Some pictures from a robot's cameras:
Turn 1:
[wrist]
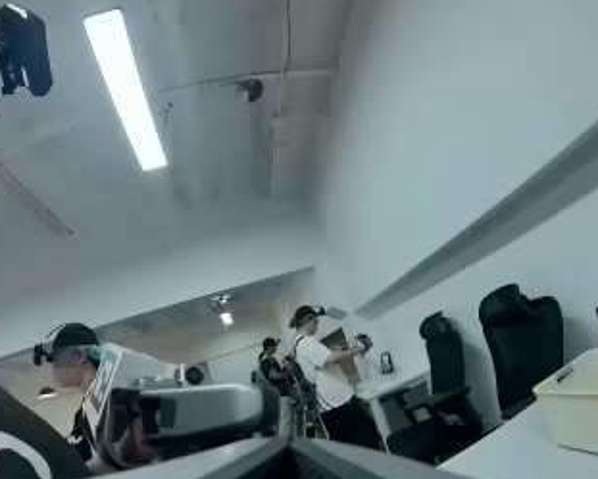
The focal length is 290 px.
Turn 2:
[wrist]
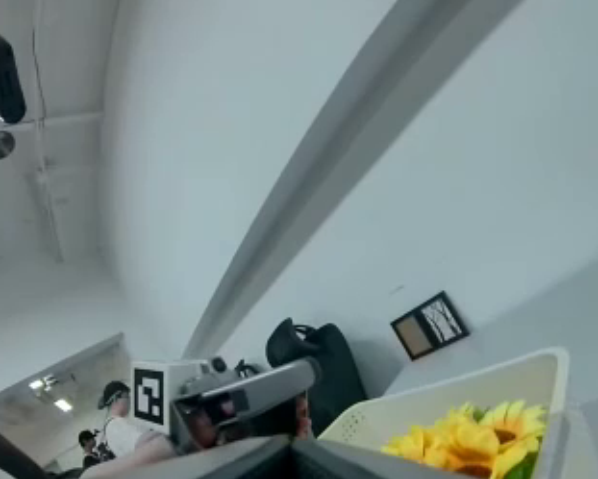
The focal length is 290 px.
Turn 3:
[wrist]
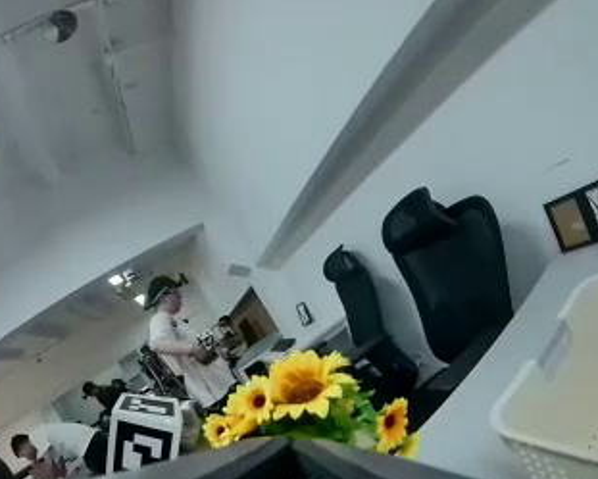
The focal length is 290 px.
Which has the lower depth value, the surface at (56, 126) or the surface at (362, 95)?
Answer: The surface at (362, 95)
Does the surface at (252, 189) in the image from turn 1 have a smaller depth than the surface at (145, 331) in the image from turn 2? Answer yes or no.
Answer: No
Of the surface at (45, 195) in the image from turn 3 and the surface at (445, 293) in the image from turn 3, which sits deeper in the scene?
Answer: The surface at (45, 195) in the image from turn 3
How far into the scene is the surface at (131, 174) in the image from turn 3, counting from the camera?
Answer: 2.71 metres
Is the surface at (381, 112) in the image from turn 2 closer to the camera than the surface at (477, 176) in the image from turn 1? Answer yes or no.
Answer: Yes
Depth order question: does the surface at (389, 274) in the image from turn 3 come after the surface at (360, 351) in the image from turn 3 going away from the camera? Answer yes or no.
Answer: Yes
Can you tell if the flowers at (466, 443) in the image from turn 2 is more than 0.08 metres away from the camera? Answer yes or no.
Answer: Yes
